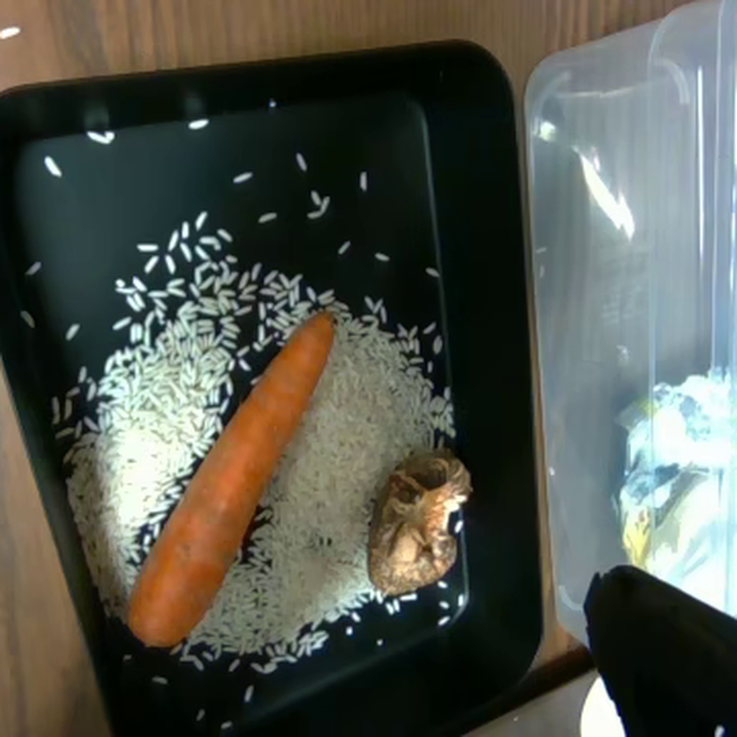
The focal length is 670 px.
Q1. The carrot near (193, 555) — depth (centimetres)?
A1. around 23 centimetres

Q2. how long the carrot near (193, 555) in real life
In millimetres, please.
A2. around 133 millimetres

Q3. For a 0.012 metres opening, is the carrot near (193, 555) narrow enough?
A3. no

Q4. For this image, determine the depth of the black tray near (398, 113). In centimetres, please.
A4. around 26 centimetres

